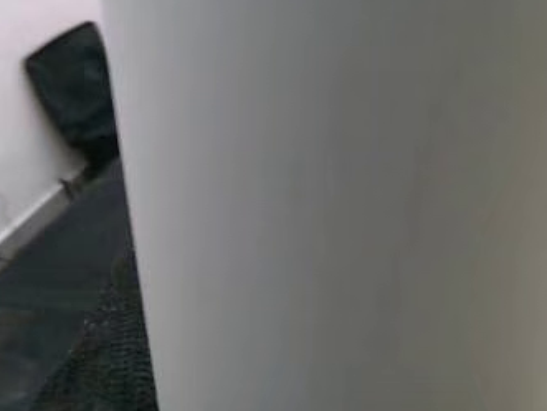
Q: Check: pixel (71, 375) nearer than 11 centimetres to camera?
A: yes
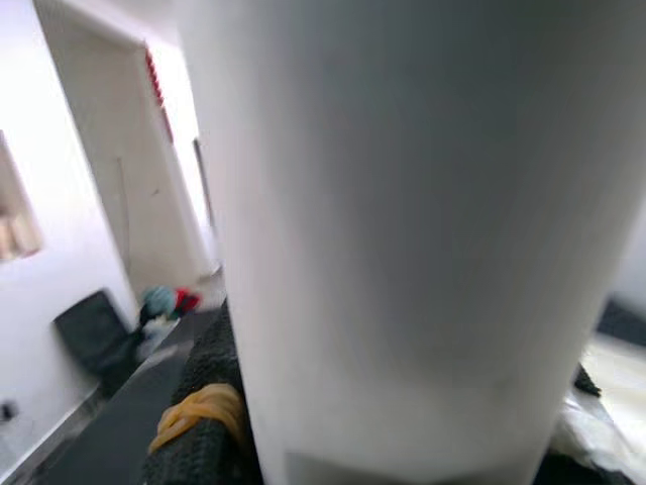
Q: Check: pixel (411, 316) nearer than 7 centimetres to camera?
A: yes
